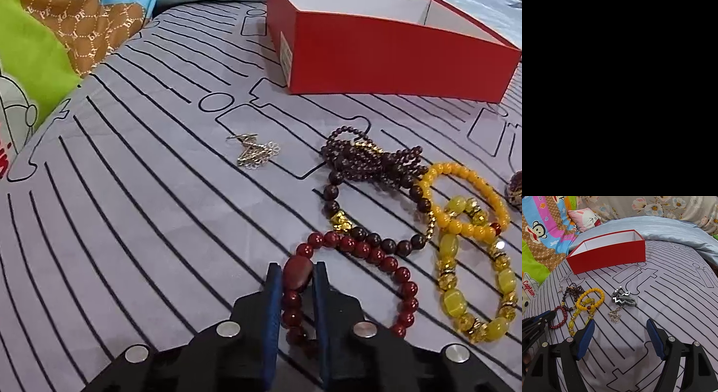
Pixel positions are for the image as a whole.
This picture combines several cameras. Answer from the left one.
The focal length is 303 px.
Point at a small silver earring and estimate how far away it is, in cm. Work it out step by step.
Location: (253, 154)
Opposite edges: (242, 152), (279, 148)
Span in pixels = √((279 − 242)² + (152 − 148)²) = 37 px
True span ≈ 2.2 cm
Depth = focal length × true span / span in pixels = 303 × 2.2 / 37 = 18.0 cm
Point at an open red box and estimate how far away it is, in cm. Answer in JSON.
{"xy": [394, 64], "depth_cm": 21.0}
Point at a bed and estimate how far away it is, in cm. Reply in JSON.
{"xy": [124, 218], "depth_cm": 13.9}
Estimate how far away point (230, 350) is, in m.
0.070
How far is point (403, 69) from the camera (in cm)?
21.3
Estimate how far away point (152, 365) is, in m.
0.061
